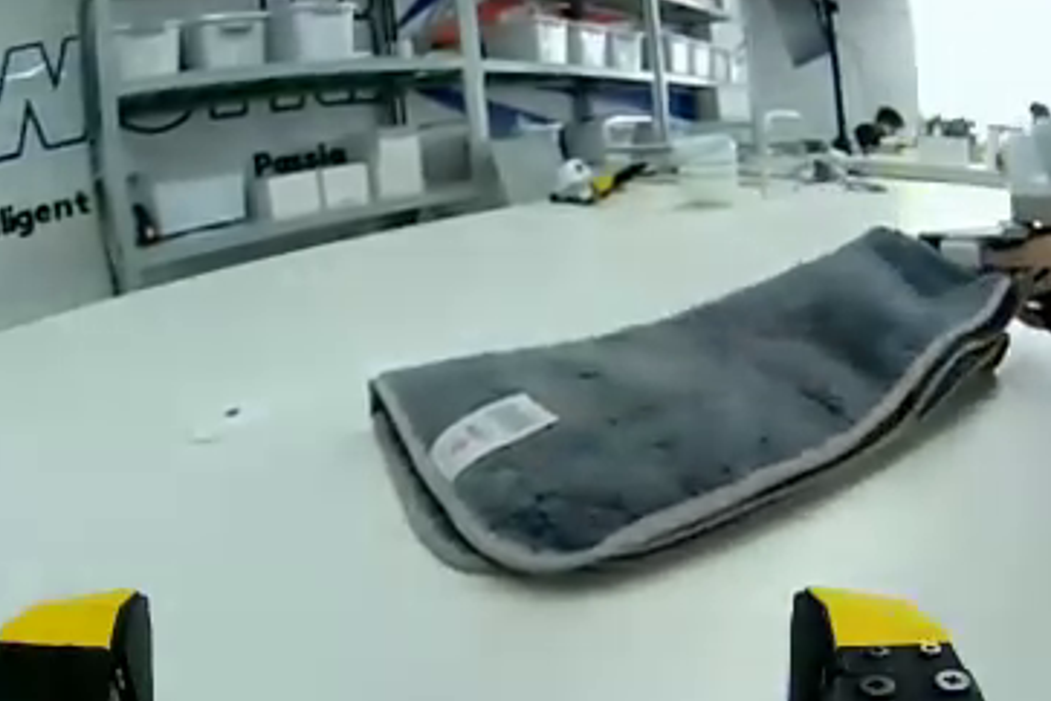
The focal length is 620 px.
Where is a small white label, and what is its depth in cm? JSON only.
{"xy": [493, 430], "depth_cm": 24.3}
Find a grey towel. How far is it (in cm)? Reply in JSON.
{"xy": [705, 395], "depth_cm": 24.5}
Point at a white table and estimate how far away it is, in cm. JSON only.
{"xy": [108, 505], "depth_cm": 25.3}
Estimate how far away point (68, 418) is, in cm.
36.5
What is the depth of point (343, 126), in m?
2.75
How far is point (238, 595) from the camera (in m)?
0.19
